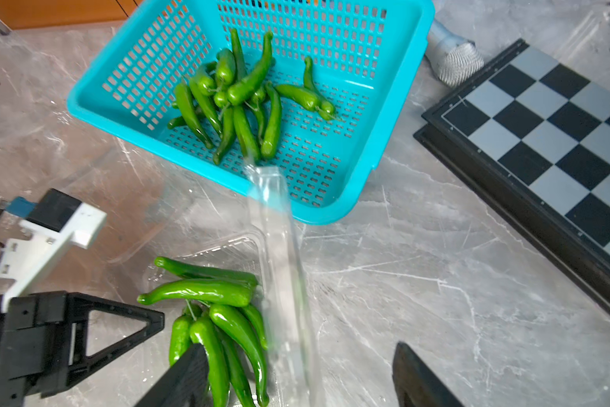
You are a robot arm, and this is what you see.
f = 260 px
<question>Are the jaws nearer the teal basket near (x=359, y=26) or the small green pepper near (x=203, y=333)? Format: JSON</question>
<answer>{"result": "small green pepper"}</answer>
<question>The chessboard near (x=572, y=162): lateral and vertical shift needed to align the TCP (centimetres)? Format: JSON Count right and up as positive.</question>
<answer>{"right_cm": 26.6, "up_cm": 1.1}</answer>
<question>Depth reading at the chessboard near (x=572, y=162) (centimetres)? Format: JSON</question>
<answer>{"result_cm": 25.6}</answer>
